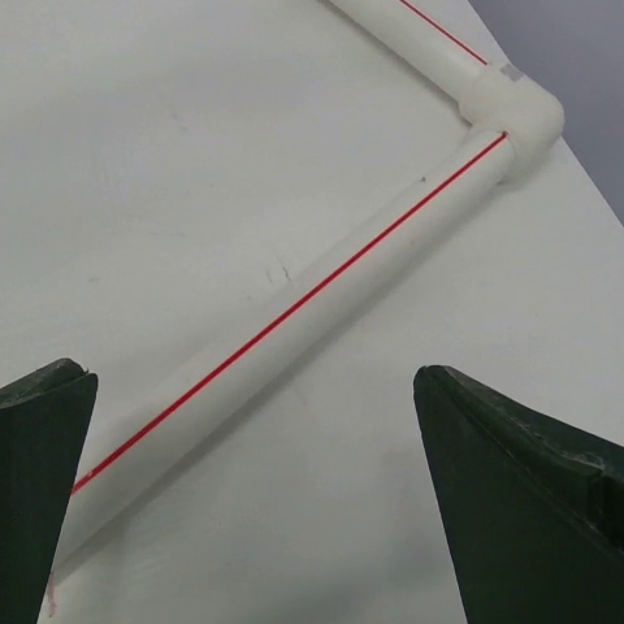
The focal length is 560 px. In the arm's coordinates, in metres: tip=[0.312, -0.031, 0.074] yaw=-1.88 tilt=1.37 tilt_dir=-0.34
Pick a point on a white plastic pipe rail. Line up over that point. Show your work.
White plastic pipe rail: at (510, 111)
Spot straight below the gripper: (232, 444)
Gap right in the image: about 0.125 m
Gap up in the image: about 0.157 m
Image right, in the arm's axes = (cos(yaw), sin(yaw)) = (cos(-1.88), sin(-1.88)) = (-0.304, -0.953)
Image up, in the arm's axes = (-sin(yaw), cos(yaw)) = (0.953, -0.304)
Move = gap right * image right + gap up * image up = 0.125 * (-0.304, -0.953) + 0.157 * (0.953, -0.304) = (0.112, -0.167) m
Target = tip + move = (0.312, -0.031) + (0.112, -0.167) = (0.424, -0.198) m
Distance to move = sqrt(0.112^2 + (-0.167)^2) = 0.201 m
Lined up before the move (within 0.02 m)? 0.201 >= 0.02, so no
